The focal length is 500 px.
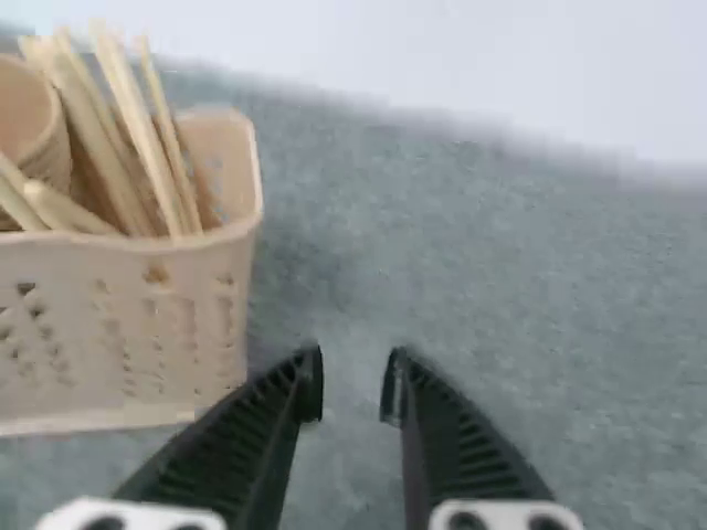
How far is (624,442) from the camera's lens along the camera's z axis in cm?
32.1

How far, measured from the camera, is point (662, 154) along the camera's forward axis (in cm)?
52.5

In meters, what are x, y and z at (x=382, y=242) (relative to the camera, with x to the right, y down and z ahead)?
(0.016, -0.019, 0.403)

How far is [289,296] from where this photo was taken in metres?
0.355

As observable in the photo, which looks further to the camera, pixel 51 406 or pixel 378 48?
pixel 378 48

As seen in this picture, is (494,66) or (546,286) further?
(494,66)

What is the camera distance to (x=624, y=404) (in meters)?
0.338

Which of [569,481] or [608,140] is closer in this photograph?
[569,481]

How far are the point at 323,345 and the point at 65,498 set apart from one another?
16.3cm

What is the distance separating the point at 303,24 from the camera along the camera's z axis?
49.3cm

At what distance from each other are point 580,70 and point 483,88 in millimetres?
91

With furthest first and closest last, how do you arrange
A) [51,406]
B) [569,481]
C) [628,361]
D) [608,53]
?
[608,53], [628,361], [569,481], [51,406]

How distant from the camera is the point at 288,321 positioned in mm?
341

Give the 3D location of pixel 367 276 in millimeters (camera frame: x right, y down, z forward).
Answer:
(4, 8, 380)

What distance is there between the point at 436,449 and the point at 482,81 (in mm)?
480

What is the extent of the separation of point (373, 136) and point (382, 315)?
0.695ft

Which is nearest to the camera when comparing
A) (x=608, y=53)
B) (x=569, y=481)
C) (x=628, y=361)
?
(x=569, y=481)

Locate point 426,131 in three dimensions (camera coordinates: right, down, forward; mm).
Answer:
(66, -138, 512)

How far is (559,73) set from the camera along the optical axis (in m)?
0.484

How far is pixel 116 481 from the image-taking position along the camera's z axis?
0.264 metres

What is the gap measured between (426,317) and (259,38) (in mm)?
338

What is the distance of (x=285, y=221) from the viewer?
40.1cm
